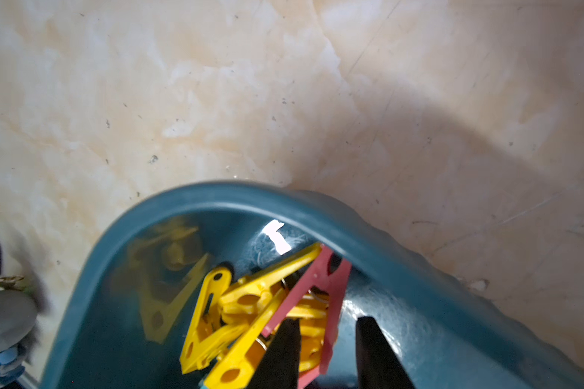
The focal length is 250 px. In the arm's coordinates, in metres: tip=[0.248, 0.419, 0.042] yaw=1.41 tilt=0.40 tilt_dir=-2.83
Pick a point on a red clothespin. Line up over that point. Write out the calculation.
Red clothespin: pixel (325, 281)
Where the gripper would land: (329, 324)
Gap right in the picture ≈ -0.001 m
Gap up in the picture ≈ 0.018 m
Picture right, in the arm's axes = (cos(yaw), sin(yaw)) = (cos(1.41), sin(1.41)) = (0.160, 0.987)
Picture up, in the arm's axes = (-sin(yaw), cos(yaw)) = (-0.987, 0.160)
Move = gap right · picture right + gap up · picture up = -0.001 · (0.160, 0.987) + 0.018 · (-0.987, 0.160) = (-0.018, 0.002) m
Goal = tip + move = (0.248, 0.419) + (-0.018, 0.002) = (0.230, 0.421) m
Distance to move = √((-0.018)² + 0.002²) = 0.018 m
Lined up before the move (within 0.02 m)? 0.018 < 0.02, so yes
